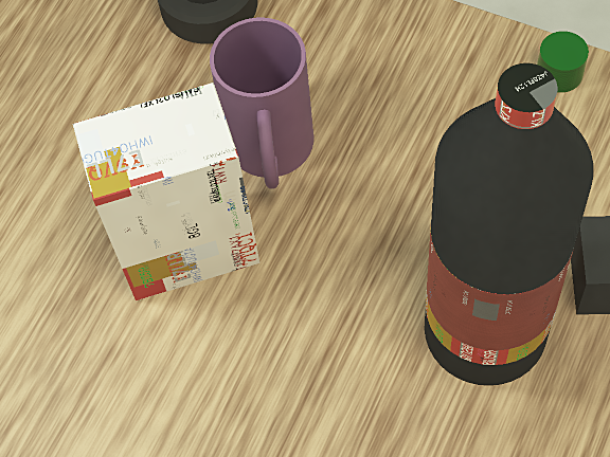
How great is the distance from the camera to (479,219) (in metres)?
0.70

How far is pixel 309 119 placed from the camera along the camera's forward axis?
965 millimetres

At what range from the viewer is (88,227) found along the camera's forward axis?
3.218 ft

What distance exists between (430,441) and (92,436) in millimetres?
238

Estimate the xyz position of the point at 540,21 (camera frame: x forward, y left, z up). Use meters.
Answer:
(1.854, -0.341, 0.300)

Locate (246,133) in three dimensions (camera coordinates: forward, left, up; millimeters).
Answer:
(940, 43, 70)

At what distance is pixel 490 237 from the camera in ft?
2.32

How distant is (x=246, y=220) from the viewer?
89.5cm

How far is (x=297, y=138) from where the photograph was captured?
959 mm

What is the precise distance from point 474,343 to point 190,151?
0.23 m

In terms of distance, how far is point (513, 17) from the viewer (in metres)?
1.86

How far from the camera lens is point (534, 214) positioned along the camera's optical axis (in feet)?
2.27

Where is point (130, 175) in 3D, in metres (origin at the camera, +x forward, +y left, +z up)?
(0.817, 0.112, 0.034)

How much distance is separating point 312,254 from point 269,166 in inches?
3.43

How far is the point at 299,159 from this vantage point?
98.6 cm
